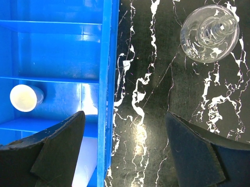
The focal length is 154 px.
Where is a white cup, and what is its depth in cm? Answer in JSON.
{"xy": [24, 97], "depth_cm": 25.1}
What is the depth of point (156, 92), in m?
0.28
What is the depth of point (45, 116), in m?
0.29
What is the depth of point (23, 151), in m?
0.06
